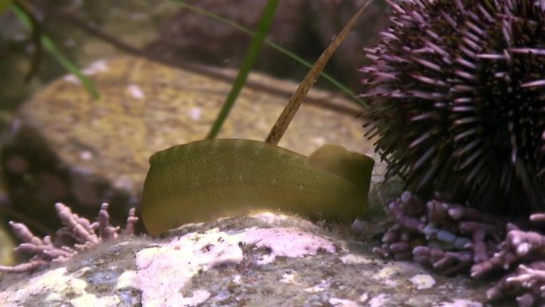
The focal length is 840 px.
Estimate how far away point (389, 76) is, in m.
0.22
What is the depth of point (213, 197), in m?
0.24
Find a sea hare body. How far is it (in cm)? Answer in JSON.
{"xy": [252, 183], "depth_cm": 24.2}
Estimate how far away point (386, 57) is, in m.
0.22
